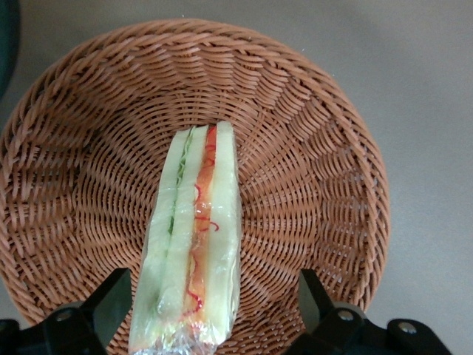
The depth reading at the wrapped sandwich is 143 mm.
